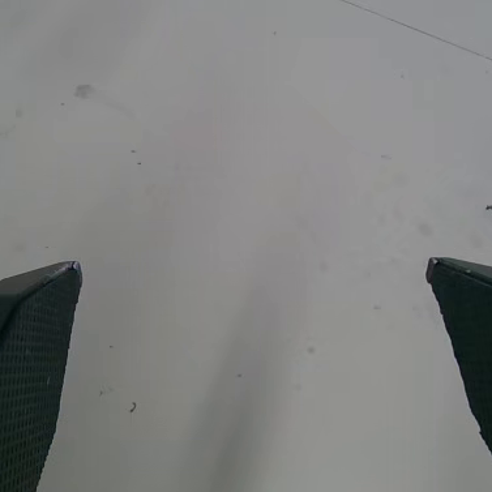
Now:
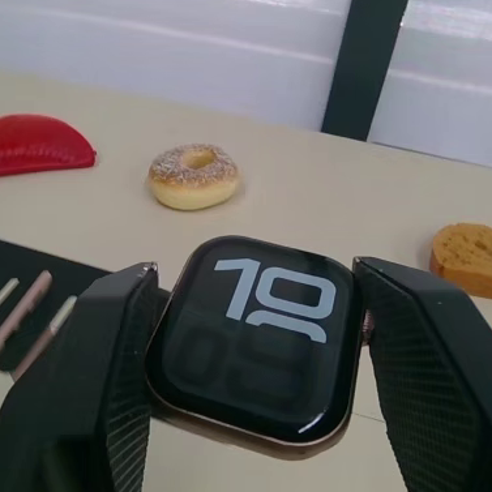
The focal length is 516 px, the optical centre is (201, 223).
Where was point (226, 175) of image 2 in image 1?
out of view
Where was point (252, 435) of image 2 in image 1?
moved
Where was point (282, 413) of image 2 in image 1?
moved
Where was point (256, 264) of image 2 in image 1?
moved
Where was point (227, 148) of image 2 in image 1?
out of view
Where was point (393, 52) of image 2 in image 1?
out of view
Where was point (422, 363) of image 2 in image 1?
on the gripper
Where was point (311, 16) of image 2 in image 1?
out of view
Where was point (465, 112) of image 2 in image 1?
out of view
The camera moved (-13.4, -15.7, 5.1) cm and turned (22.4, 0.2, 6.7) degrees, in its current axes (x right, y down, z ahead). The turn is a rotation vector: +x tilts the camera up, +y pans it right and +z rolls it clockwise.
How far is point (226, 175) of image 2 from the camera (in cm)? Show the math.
Same point in image 1: out of view, so can't triangulate
Depth by eye ≈ 47.4 cm
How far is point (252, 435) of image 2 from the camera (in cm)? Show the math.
Same point in image 1: it moved, so can't triangulate
Depth by eye ≈ 8.1 cm
